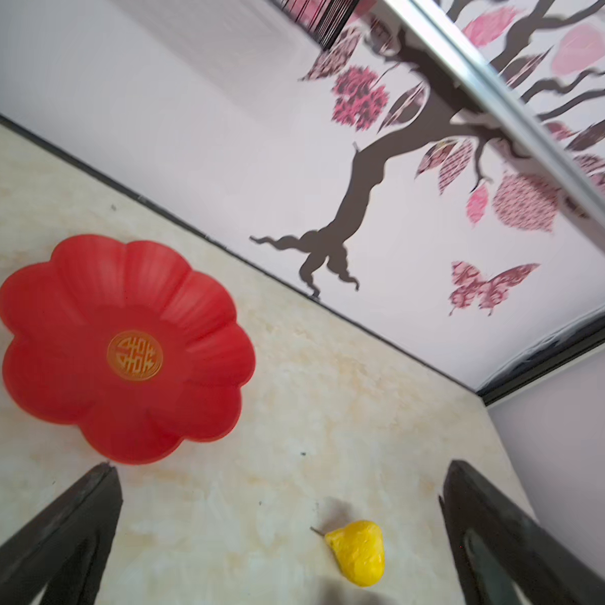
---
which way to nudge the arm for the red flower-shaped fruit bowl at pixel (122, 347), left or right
left
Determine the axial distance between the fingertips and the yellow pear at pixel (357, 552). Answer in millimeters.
137 mm
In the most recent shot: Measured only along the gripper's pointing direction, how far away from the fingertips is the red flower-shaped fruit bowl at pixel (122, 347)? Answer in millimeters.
253 mm
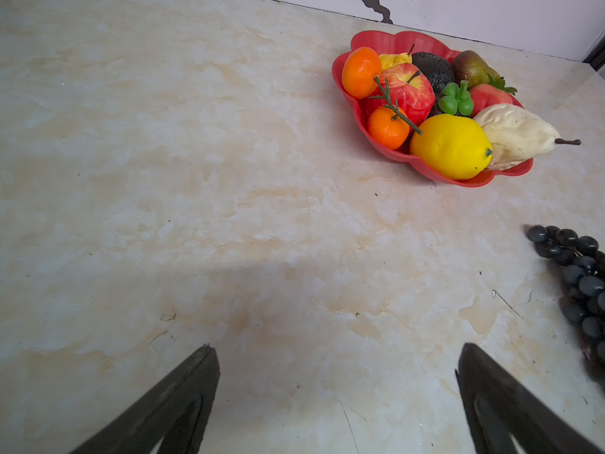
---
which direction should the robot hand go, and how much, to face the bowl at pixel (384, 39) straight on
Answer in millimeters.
right 68 mm and up 135 mm
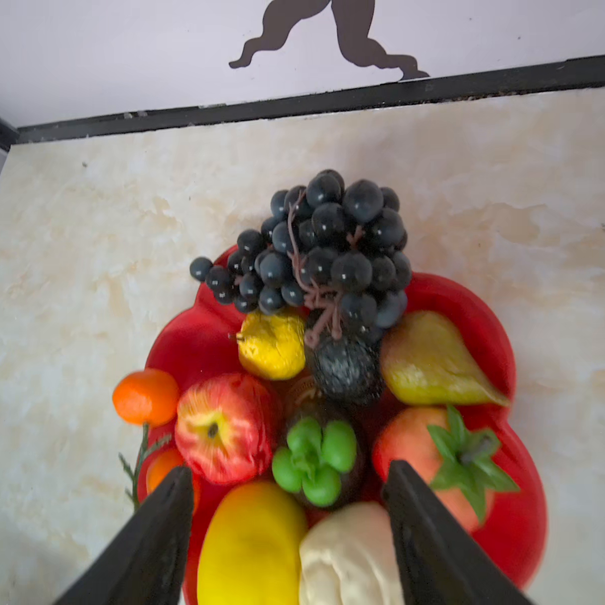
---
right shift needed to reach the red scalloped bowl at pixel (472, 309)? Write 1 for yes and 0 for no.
1
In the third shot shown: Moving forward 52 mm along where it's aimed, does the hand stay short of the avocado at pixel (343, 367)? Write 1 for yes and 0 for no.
1
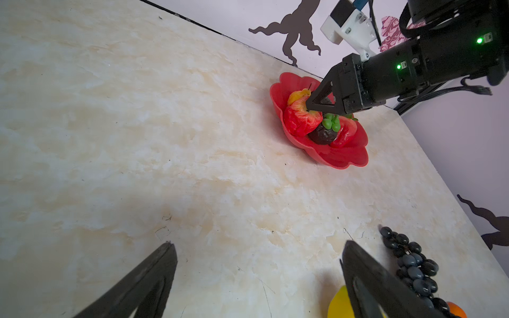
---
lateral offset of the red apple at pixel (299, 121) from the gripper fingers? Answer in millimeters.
right 81 mm
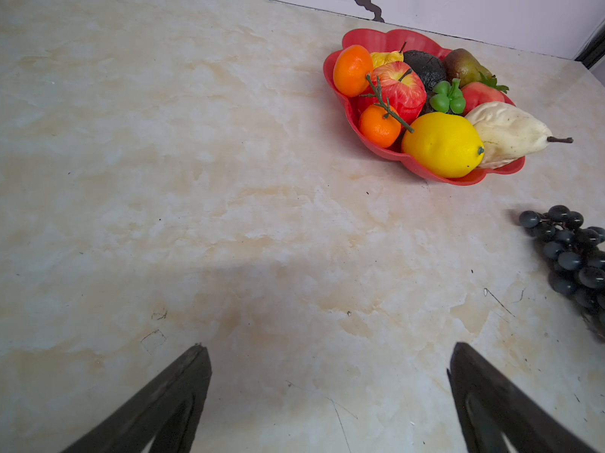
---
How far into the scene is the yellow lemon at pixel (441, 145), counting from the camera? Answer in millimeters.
237 mm
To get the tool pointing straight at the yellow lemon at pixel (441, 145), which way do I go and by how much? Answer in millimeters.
right 109 mm and up 37 mm
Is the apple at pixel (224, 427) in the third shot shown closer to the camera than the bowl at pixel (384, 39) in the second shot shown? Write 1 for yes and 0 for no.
1
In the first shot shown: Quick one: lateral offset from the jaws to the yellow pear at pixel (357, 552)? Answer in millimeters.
right 83 mm
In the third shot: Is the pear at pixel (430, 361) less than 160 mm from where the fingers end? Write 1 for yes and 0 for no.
1
